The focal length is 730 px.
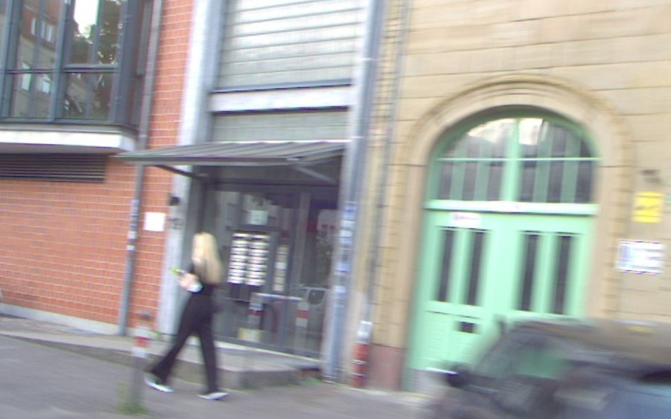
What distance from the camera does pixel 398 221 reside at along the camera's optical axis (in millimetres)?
9758

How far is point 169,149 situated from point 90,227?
2.61m

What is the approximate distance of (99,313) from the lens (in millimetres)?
12941

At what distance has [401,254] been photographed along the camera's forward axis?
382 inches

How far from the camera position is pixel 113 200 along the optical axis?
13.1m

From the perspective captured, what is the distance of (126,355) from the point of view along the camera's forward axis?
949cm

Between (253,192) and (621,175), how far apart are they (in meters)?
5.74

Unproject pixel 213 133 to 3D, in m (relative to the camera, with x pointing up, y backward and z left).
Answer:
(1.19, -12.53, 2.02)

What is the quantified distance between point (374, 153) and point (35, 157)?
7.73m

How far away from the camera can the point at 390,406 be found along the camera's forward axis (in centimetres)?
847

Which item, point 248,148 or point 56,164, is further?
point 56,164

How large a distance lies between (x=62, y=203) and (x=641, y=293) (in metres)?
10.4

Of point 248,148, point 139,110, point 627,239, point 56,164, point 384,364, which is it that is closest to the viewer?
point 627,239

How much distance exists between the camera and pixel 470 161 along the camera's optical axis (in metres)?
11.6

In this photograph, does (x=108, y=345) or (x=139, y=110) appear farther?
(x=139, y=110)

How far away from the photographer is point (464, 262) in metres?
9.50

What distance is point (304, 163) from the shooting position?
31.8 ft

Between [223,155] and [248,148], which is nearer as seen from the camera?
[223,155]

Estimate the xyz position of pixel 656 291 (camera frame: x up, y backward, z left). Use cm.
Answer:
(-87, -782, -354)

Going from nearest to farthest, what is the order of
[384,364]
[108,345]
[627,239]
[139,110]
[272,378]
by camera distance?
[627,239]
[272,378]
[384,364]
[108,345]
[139,110]

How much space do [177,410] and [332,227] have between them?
249 inches

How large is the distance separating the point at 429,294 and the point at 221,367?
10.5 feet

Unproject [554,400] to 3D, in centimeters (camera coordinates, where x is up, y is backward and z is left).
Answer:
(-63, -242, -76)
